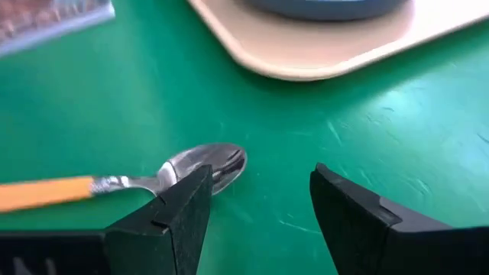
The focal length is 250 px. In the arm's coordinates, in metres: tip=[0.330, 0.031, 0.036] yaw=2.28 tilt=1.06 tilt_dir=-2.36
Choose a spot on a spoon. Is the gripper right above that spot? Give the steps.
Spoon: pixel (38, 193)
Spot straight below the gripper: (271, 221)
Error right in the image ≈ -0.150 m
Error up in the image ≈ 0.018 m
Image right, in the arm's axes = (cos(yaw), sin(yaw)) = (cos(2.28), sin(2.28)) = (-0.651, 0.759)
Image up, in the arm's axes = (-sin(yaw), cos(yaw)) = (-0.759, -0.651)
Move = error right × image right + error up × image up = -0.150 × (-0.651, 0.759) + 0.018 × (-0.759, -0.651) = (0.084, -0.126) m
New position = tip + move = (0.330, 0.031) + (0.084, -0.126) = (0.414, -0.095) m
Distance to move = √(0.084² + (-0.126)²) = 0.151 m
Lined up (within 0.02 m)? 0.151 ≥ 0.02, so no
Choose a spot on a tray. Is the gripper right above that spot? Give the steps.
Tray: pixel (293, 50)
Spot straight below the gripper: (271, 221)
Error right in the image ≈ 0.032 m
Error up in the image ≈ 0.160 m
Image right, in the arm's axes = (cos(yaw), sin(yaw)) = (cos(2.28), sin(2.28)) = (-0.651, 0.759)
Image up, in the arm's axes = (-sin(yaw), cos(yaw)) = (-0.759, -0.651)
Move = error right × image right + error up × image up = 0.032 × (-0.651, 0.759) + 0.160 × (-0.759, -0.651) = (-0.142, -0.080) m
New position = tip + move = (0.330, 0.031) + (-0.142, -0.080) = (0.188, -0.049) m
Distance to move = √((-0.142)² + (-0.080)²) = 0.163 m
Lined up (within 0.02 m)? 0.163 ≥ 0.02, so no
